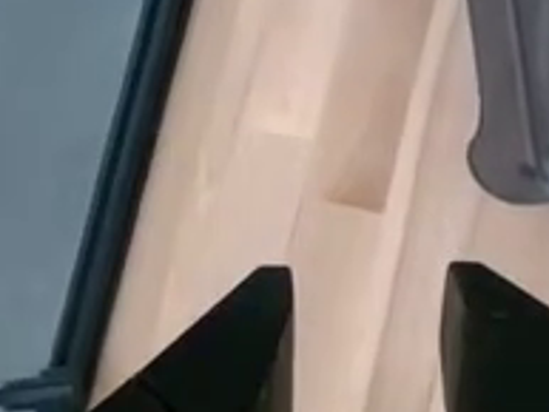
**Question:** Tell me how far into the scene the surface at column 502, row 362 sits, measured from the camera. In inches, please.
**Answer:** approx. 3.3 inches

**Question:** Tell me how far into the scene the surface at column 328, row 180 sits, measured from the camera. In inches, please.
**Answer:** approx. 18.8 inches

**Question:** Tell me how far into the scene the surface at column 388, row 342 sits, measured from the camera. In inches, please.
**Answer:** approx. 17.7 inches

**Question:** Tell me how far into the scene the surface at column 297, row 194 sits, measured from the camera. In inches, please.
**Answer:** approx. 19.1 inches

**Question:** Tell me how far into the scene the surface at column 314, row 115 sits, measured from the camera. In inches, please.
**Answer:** approx. 19.1 inches

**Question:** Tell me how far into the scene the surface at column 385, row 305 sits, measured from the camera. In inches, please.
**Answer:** approx. 17.8 inches

